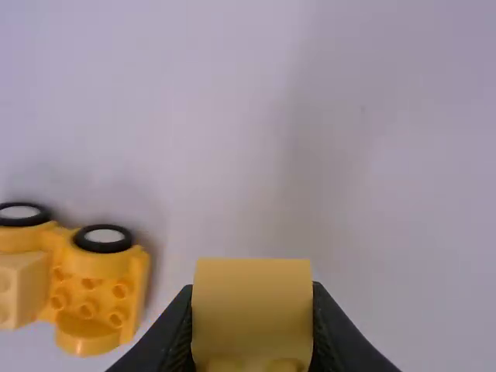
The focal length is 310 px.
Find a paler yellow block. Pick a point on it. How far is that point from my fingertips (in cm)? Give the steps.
Where the fingertips would meet: pixel (251, 301), depth ≈ 9.5 cm
Paler yellow block: pixel (25, 291), depth ≈ 13.9 cm
Forward = object depth − fingertip depth = 13.9 − 9.5 = 4.4 cm
Right of the fingertips ≈ -10.4 cm
Down from the fingertips ≈ 1.2 cm
Straight-line distance = √(forward² + right² + down²) = √(4.4² + (-10.4)² + 1.2²) = 11.4 cm
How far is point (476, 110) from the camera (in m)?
0.131
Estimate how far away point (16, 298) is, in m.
0.136
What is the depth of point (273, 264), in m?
0.087
